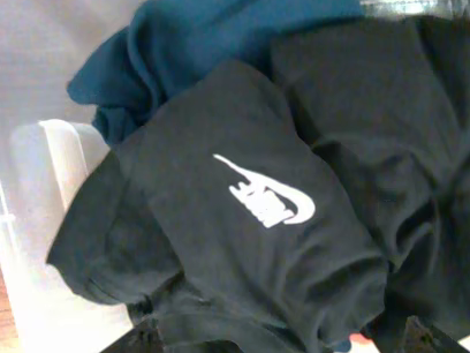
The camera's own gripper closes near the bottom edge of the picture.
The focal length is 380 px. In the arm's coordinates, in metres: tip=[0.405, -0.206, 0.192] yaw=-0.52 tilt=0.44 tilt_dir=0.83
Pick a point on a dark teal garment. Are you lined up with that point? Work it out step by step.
Dark teal garment: at (187, 32)
Where the gripper would land: (267, 272)
Offset right in the image ≈ -0.046 m
Offset up in the image ≈ 0.132 m
Image right, in the arm's axes = (cos(yaw), sin(yaw)) = (cos(-0.52), sin(-0.52)) = (0.868, -0.497)
Image up, in the arm's axes = (-sin(yaw), cos(yaw)) = (0.497, 0.868)
Move = offset right × image right + offset up × image up = -0.046 × (0.868, -0.497) + 0.132 × (0.497, 0.868) = (0.026, 0.137) m
Goal = tip + move = (0.405, -0.206) + (0.026, 0.137) = (0.431, -0.069) m
Length of the move = √(0.026² + 0.137²) = 0.139 m
Lined up (within 0.02 m)? 0.139 ≥ 0.02, so no
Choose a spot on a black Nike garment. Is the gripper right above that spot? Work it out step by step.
Black Nike garment: at (258, 273)
Where the gripper would land: (267, 272)
Offset right in the image ≈ -0.004 m
Offset up in the image ≈ -0.001 m
Image right, in the arm's axes = (cos(yaw), sin(yaw)) = (cos(-0.52), sin(-0.52)) = (0.868, -0.497)
Image up, in the arm's axes = (-sin(yaw), cos(yaw)) = (0.497, 0.868)
Move = offset right × image right + offset up × image up = -0.004 × (0.868, -0.497) + (-0.001) × (0.497, 0.868) = (-0.004, 0.001) m
Goal = tip + move = (0.405, -0.206) + (-0.004, 0.001) = (0.401, -0.205) m
Length of the move = √((-0.004)² + 0.001²) = 0.004 m
Lined up (within 0.02 m)? 0.004 < 0.02, so yes
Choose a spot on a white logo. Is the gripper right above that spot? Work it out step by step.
White logo: at (256, 196)
Where the gripper would land: (267, 272)
Offset right in the image ≈ -0.006 m
Offset up in the image ≈ 0.036 m
Image right, in the arm's axes = (cos(yaw), sin(yaw)) = (cos(-0.52), sin(-0.52)) = (0.868, -0.497)
Image up, in the arm's axes = (-sin(yaw), cos(yaw)) = (0.497, 0.868)
Move = offset right × image right + offset up × image up = -0.006 × (0.868, -0.497) + 0.036 × (0.497, 0.868) = (0.013, 0.034) m
Goal = tip + move = (0.405, -0.206) + (0.013, 0.034) = (0.418, -0.172) m
Length of the move = √(0.013² + 0.034²) = 0.036 m
Lined up (within 0.02 m)? 0.036 ≥ 0.02, so no
